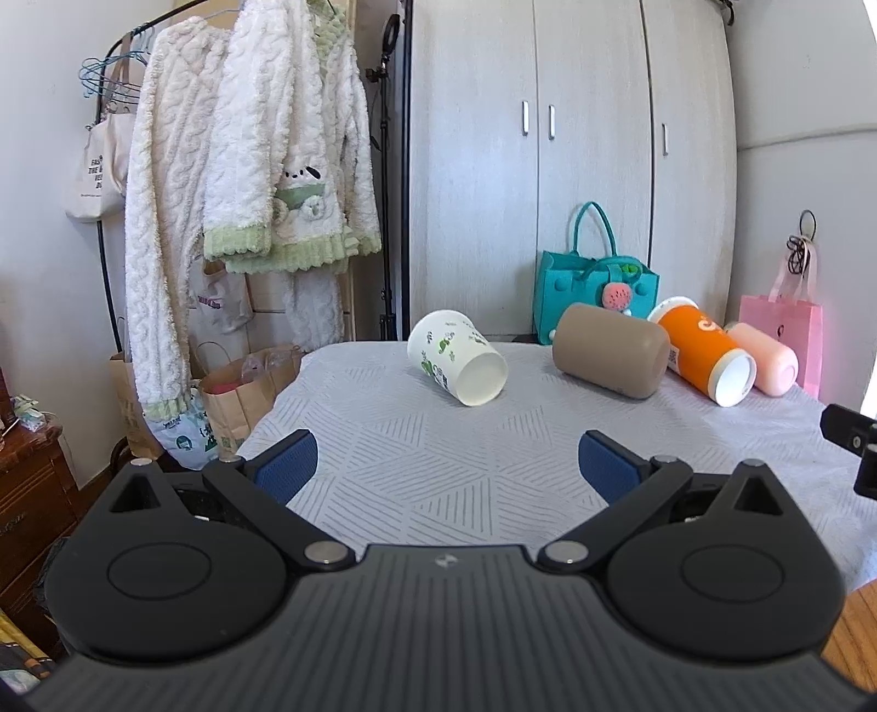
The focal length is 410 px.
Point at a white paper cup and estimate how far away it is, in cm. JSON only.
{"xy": [445, 347], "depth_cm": 34.8}
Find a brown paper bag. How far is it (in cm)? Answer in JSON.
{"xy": [235, 411], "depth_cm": 87.6}
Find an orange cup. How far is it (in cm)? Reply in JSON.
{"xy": [705, 354], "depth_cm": 34.8}
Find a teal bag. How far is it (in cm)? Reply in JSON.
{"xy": [570, 277], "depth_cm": 86.8}
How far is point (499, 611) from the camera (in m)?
0.05
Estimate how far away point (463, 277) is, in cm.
105.5
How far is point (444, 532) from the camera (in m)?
0.20
